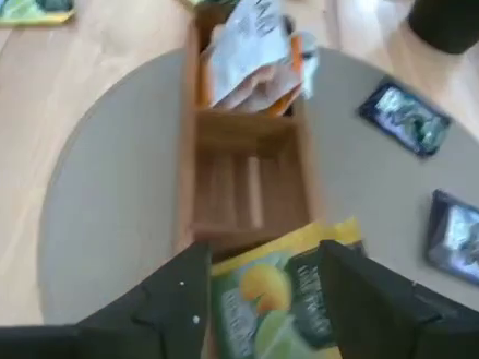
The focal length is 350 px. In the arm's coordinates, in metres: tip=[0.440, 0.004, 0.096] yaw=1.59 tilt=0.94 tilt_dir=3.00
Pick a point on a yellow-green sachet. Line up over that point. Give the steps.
Yellow-green sachet: at (271, 312)
Going straight down, the gripper lands at: (220, 317)
Error right in the image ≈ 0.021 m
Error up in the image ≈ 0.000 m
Image right, in the arm's axes = (cos(yaw), sin(yaw)) = (cos(1.59), sin(1.59)) = (-0.019, 1.000)
Image up, in the arm's axes = (-sin(yaw), cos(yaw)) = (-1.000, -0.019)
Move = error right * image right + error up * image up = 0.021 * (-0.019, 1.000) + 0.000 * (-1.000, -0.019) = (0.000, 0.021) m
Target = tip + move = (0.440, 0.004) + (0.000, 0.021) = (0.440, 0.025) m
Length of the move = sqrt(0.000^2 + 0.021^2) = 0.021 m
Lined up before the move (within 0.02 m)? 0.021 >= 0.02, so no
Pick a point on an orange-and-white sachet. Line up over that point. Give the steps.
Orange-and-white sachet: at (250, 61)
Going straight down, the gripper lands at: (220, 317)
Error right in the image ≈ 0.002 m
Error up in the image ≈ 0.128 m
Image right, in the arm's axes = (cos(yaw), sin(yaw)) = (cos(1.59), sin(1.59)) = (-0.019, 1.000)
Image up, in the arm's axes = (-sin(yaw), cos(yaw)) = (-1.000, -0.019)
Move = error right * image right + error up * image up = 0.002 * (-0.019, 1.000) + 0.128 * (-1.000, -0.019) = (-0.128, 0.000) m
Target = tip + move = (0.440, 0.004) + (-0.128, 0.000) = (0.312, 0.004) m
Length of the move = sqrt((-0.128)^2 + 0.000^2) = 0.128 m
Lined up before the move (within 0.02 m)? 0.128 >= 0.02, so no
